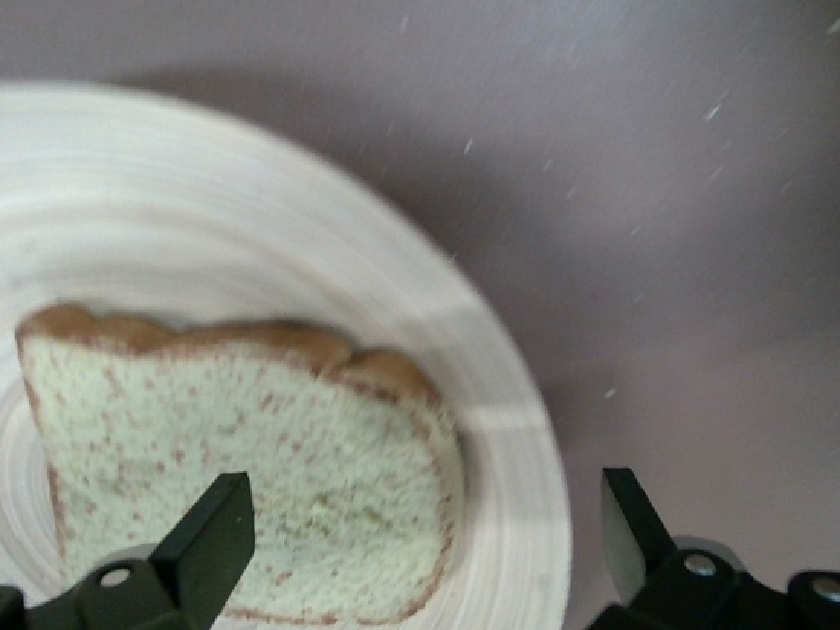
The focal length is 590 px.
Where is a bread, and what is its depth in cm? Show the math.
Position in the image: (342, 435)
Edge pixels: (46, 454), (462, 486)
Size in the image = √((462 − 46)² + (486 − 454)²) = 417 px
True size ≈ 13.8 cm
Distance = focal length × true size ÷ size in the image = 590 × 13.8 ÷ 417 = 19.5 cm
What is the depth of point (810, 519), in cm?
24.0
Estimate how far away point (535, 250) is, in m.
0.209
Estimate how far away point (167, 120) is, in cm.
15.5
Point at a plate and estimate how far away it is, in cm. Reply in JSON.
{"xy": [155, 205], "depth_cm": 17.4}
